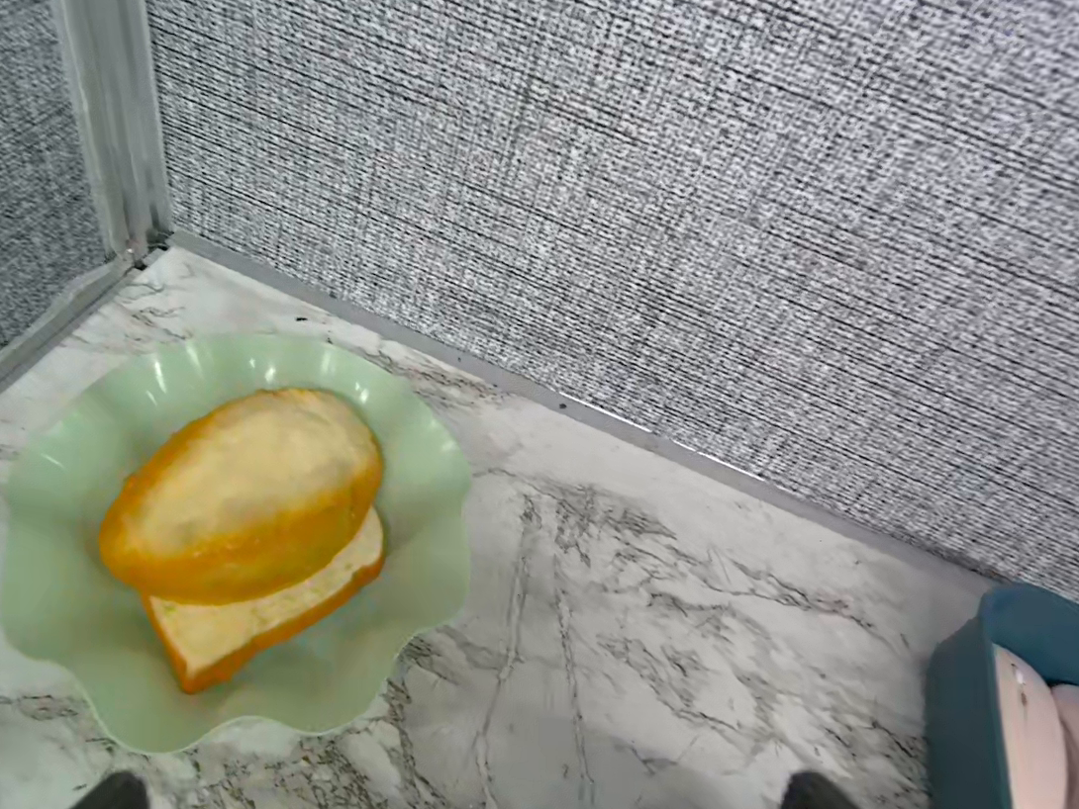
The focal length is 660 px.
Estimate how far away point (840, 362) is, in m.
0.454
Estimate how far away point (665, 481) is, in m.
0.474
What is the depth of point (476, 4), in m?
0.393
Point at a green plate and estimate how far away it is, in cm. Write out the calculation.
Location: (309, 681)
Edges: (7, 543), (467, 543)
Size in pixels = 467 - 7 = 460 px
True size ~ 21.4 cm
Depth = focal length * true size / size in pixels = 660 * 21.4 / 460 = 30.7 cm
